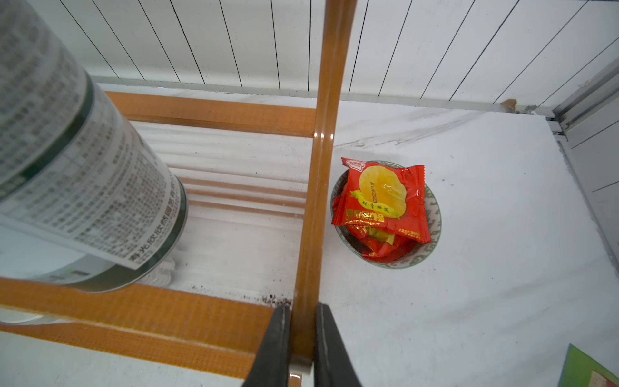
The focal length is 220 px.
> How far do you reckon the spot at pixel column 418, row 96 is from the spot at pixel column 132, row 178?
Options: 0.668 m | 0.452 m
0.452 m
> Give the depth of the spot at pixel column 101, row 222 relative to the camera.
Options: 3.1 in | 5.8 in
3.1 in
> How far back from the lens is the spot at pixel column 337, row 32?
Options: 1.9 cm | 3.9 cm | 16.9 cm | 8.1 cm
8.1 cm
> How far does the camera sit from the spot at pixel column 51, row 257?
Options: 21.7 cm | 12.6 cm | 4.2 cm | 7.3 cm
7.3 cm
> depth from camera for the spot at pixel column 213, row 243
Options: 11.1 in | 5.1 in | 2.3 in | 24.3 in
11.1 in
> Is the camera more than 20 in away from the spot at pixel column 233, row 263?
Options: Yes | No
No
